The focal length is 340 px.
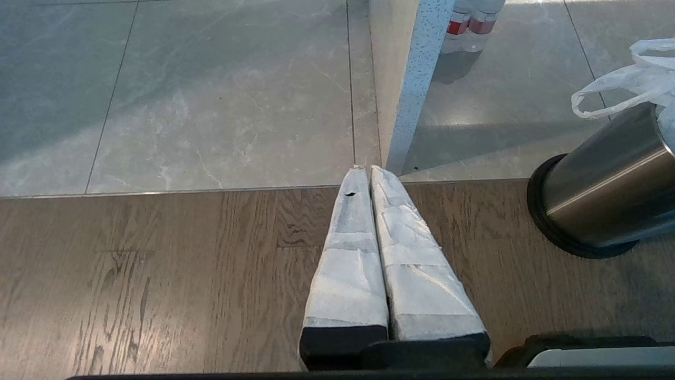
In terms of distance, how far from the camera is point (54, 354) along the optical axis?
2.134 feet

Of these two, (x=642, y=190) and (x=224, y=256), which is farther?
(x=224, y=256)

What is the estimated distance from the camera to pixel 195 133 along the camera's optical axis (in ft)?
2.73

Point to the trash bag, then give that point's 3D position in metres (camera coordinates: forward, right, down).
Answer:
(633, 79), at (0.486, 0.427, -0.167)

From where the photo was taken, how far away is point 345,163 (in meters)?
0.79

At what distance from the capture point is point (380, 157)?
2.606ft

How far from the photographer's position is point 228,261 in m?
0.71

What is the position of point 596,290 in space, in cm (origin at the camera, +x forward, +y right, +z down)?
(67.0, 51.5, 18.4)

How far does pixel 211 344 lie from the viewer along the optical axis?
0.65 metres

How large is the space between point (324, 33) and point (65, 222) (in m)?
0.78

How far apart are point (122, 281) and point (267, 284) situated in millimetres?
299

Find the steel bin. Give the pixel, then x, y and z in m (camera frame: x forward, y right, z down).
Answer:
(607, 190), at (0.540, 0.433, -0.010)

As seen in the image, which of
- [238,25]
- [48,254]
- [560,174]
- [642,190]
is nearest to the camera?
[642,190]

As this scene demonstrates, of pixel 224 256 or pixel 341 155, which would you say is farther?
pixel 341 155

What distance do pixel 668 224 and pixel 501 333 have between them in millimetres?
317

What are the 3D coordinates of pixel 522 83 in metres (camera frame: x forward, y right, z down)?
(0.859, 0.472, -0.286)

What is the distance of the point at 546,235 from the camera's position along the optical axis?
0.71 m

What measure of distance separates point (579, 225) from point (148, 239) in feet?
2.82

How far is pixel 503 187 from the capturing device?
0.76 metres
